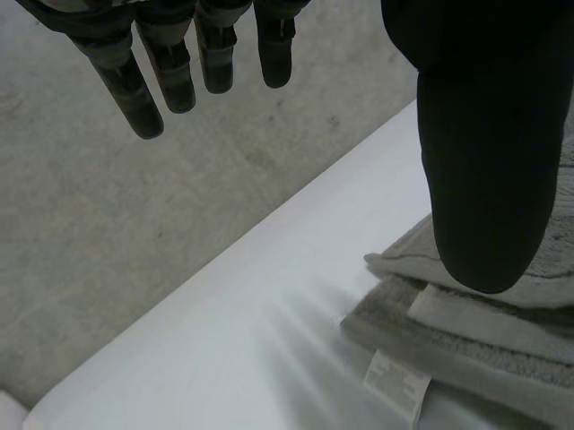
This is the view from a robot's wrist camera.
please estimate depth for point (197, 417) I'd estimate 341 mm.
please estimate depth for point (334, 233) I'd estimate 475 mm.
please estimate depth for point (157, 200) I'd estimate 650 mm.
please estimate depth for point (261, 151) I'd estimate 707 mm.
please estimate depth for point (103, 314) I'd estimate 641 mm.
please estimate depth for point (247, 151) I'd estimate 697 mm.
